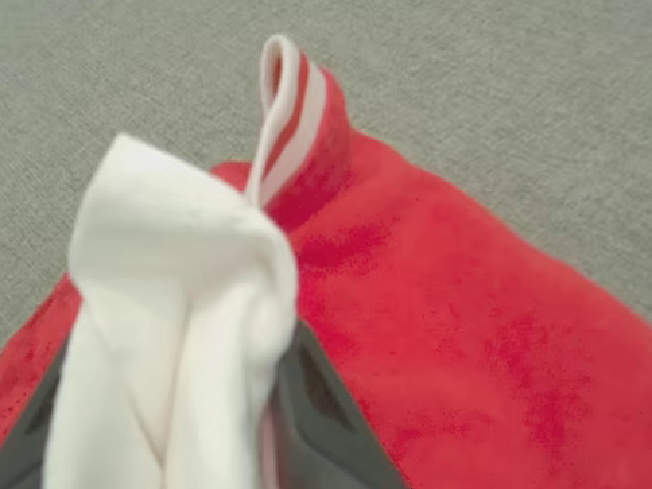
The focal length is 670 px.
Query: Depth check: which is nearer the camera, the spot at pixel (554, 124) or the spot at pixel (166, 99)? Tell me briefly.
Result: Going with the spot at pixel (554, 124).
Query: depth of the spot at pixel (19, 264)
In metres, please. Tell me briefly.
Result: 0.208 meters from the camera.
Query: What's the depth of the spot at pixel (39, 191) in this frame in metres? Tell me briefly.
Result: 0.230 meters from the camera.
